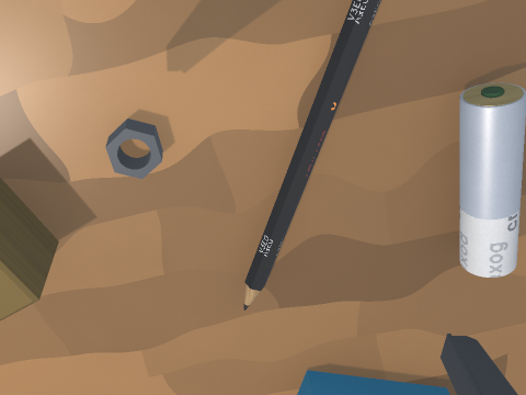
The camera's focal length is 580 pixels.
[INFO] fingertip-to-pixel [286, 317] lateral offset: right 1.2 inches
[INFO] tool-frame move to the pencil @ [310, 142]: right 1.2 inches, up 0.3 inches and forward 3.2 inches
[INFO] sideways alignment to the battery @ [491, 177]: right 3.4 inches
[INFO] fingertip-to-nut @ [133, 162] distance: 3.4 inches
